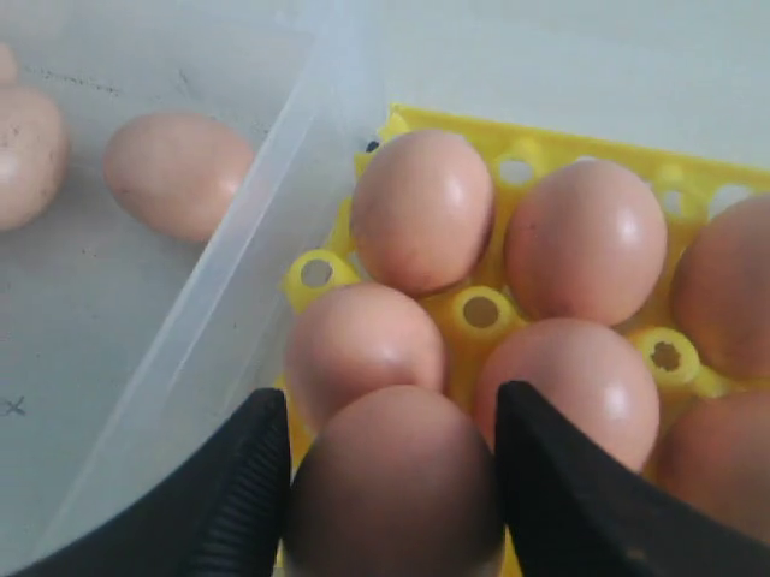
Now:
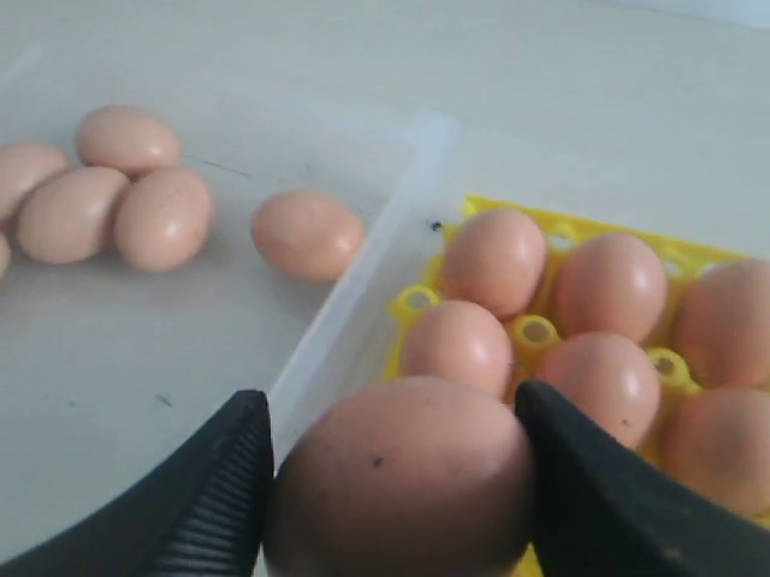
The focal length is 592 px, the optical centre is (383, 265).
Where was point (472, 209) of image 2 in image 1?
[402, 125]
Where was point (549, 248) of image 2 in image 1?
[497, 185]
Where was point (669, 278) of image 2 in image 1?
[669, 222]
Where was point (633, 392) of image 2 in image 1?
[618, 414]
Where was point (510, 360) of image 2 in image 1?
[441, 359]
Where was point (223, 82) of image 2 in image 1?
out of view
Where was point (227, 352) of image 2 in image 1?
[87, 340]
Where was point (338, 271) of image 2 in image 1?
[215, 228]
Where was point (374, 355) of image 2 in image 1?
[281, 332]
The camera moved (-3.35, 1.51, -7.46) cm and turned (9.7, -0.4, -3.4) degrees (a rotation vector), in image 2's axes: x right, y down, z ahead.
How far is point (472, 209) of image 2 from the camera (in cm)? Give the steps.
In image 1: (402, 125)
Lens distortion: small
Without the rotation = (402, 125) rotated by (-9.7, 0.4, 3.4) degrees = (411, 229)
Parallax in x = 411 - 472 = -61 px
Pixels from centre = 411 - 383 = 28 px
Depth = (focal length * move right - pixels from centre * move ahead) / parallax = (592 * (-3.35) - 28 * (-7.46)) / (-61) = (-1983.2 - (-208.88)) / (-61) = -1774.32 / (-61) = 29.1 cm
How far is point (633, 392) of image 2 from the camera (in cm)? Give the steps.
In image 1: (618, 414)
Lens distortion: small
Without the rotation = (618, 414) rotated by (-9.7, 0.4, 3.4) degrees = (625, 542)
Parallax in y = 542 - 392 = 150 px
Pixels from centre = 542 - 265 = 277 px
Depth = (focal length * move down - pixels from centre * move ahead) / parallax = (592 * 1.51 - 277 * (-7.46)) / 150 = (893.92 - (-2066.42)) / 150 = 2960.34 / 150 = 19.7 cm
